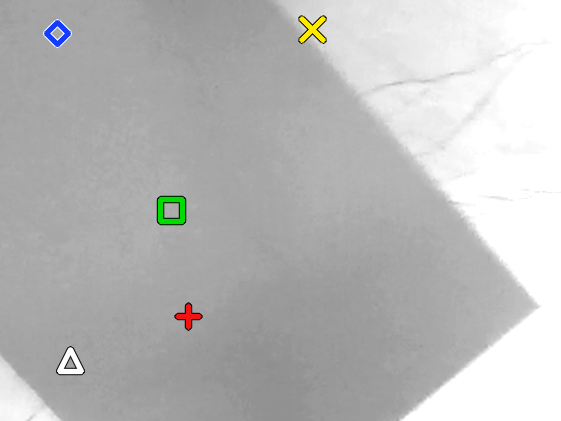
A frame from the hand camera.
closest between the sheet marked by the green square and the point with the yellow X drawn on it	sheet marked by the green square
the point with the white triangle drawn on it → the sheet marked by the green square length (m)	0.040
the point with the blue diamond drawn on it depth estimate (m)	0.132
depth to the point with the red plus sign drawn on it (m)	0.131
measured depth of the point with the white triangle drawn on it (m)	0.139
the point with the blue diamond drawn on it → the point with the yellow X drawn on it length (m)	0.059
